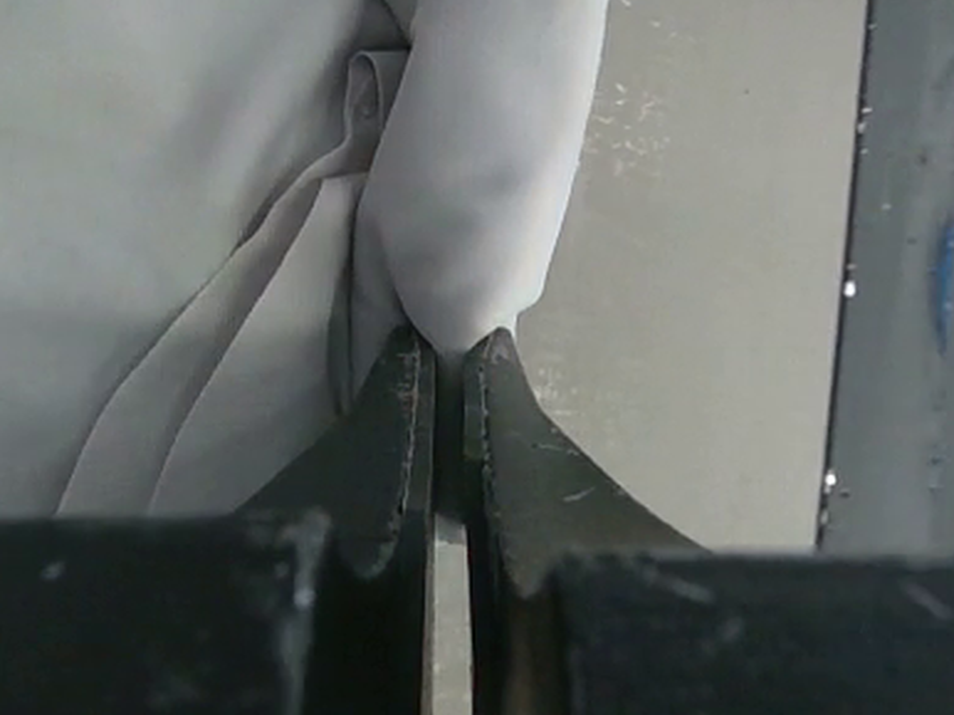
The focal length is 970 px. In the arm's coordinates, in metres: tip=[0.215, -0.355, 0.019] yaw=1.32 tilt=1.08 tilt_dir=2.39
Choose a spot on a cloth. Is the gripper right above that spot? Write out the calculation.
Cloth: pixel (132, 115)
Going straight down, the gripper lands at: (408, 348)
Offset right in the image ≈ -0.048 m
Offset up in the image ≈ 0.033 m
Image right, in the arm's axes = (cos(yaw), sin(yaw)) = (cos(1.32), sin(1.32)) = (0.248, 0.969)
Image up, in the arm's axes = (-sin(yaw), cos(yaw)) = (-0.969, 0.248)
Move = offset right × image right + offset up × image up = -0.048 × (0.248, 0.969) + 0.033 × (-0.969, 0.248) = (-0.044, -0.038) m
Target = tip + move = (0.215, -0.355) + (-0.044, -0.038) = (0.171, -0.393) m
Length of the move = √((-0.044)² + (-0.038)²) = 0.058 m
Lined up (within 0.02 m)? 0.058 ≥ 0.02, so no
